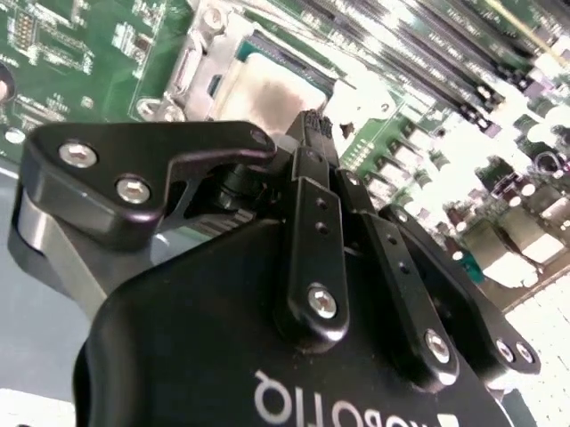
depth check: the surface at (x=314, y=213) vs the surface at (x=411, y=239), which is farther
Use a full sentence. -> Comparing the surface at (x=314, y=213) with the surface at (x=411, y=239), the object at greater depth is the surface at (x=411, y=239).
The surface at (x=250, y=103) is how far from the camera? Use a full sentence. -> The distance between the lens and the surface at (x=250, y=103) is 155 millimeters.
Tell me if the surface at (x=304, y=149) is farther away than the surface at (x=87, y=90). -> no
between the surface at (x=439, y=140) and the surface at (x=247, y=58) which is further from camera
Use a full sentence. -> Between the surface at (x=439, y=140) and the surface at (x=247, y=58), the more distant from the lens is the surface at (x=439, y=140).
